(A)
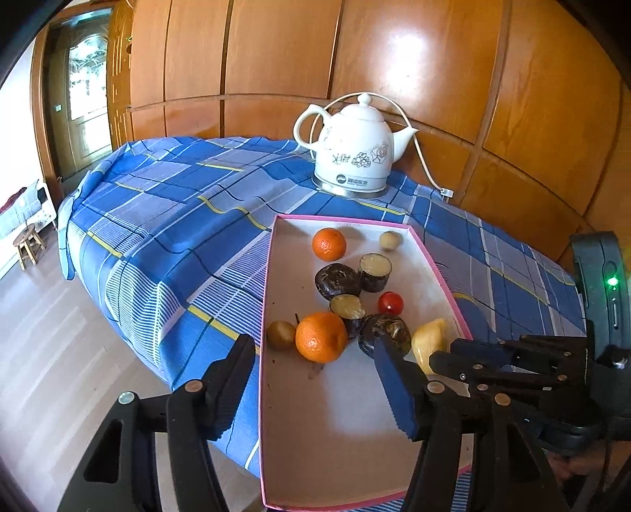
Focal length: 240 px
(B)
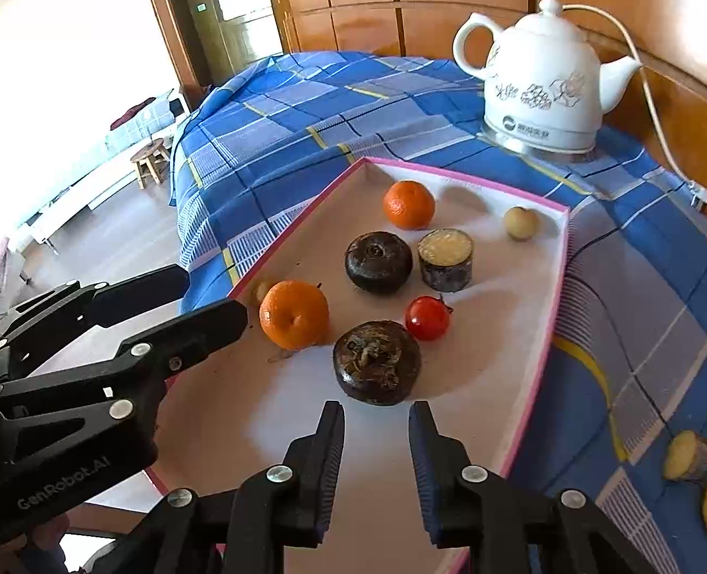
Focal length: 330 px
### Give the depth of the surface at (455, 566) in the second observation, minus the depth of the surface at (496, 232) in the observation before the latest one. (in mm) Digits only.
-348

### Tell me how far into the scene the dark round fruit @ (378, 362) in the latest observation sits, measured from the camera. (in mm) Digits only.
165

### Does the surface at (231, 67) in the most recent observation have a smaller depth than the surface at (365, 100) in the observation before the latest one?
no

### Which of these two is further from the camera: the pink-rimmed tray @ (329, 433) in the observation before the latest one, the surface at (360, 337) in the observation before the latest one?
surface at (360, 337) in the observation before the latest one

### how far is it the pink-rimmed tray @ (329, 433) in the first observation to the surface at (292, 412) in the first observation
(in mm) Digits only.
31

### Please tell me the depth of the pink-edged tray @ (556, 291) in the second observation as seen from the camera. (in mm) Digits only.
171

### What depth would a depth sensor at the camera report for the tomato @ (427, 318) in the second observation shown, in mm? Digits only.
182

